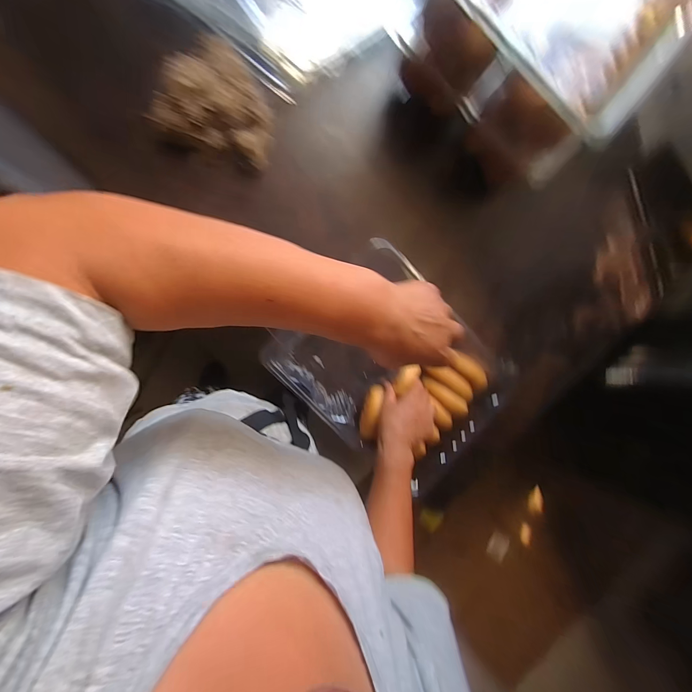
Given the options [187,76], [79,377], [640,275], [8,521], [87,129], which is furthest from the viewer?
[640,275]

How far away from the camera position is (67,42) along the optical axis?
1.968 feet

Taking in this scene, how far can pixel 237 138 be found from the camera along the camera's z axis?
0.60m

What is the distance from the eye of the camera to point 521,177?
2.169ft

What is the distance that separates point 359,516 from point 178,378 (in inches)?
46.38

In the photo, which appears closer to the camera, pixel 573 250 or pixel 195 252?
pixel 195 252

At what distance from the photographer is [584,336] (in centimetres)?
73.7

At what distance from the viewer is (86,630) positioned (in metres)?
0.13

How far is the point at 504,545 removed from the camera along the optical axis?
1532mm

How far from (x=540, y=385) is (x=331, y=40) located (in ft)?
3.21

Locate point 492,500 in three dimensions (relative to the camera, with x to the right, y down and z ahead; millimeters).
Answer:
(738, 782, 1563)

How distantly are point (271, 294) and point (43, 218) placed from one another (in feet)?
0.37

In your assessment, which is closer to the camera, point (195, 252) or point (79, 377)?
point (79, 377)

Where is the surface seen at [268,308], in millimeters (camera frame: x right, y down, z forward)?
(-50, -24, 198)

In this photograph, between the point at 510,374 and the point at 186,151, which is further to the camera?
the point at 510,374

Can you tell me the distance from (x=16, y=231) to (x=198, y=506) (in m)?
0.18

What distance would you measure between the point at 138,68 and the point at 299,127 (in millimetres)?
371

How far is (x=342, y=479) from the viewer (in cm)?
35.6

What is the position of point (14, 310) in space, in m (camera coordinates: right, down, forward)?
(-0.138, -0.015, 0.129)

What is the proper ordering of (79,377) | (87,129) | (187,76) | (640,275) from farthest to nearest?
(640,275) > (87,129) > (187,76) > (79,377)

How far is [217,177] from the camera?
59.9 centimetres

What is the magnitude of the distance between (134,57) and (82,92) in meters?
0.13

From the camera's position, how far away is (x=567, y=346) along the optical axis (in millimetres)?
758
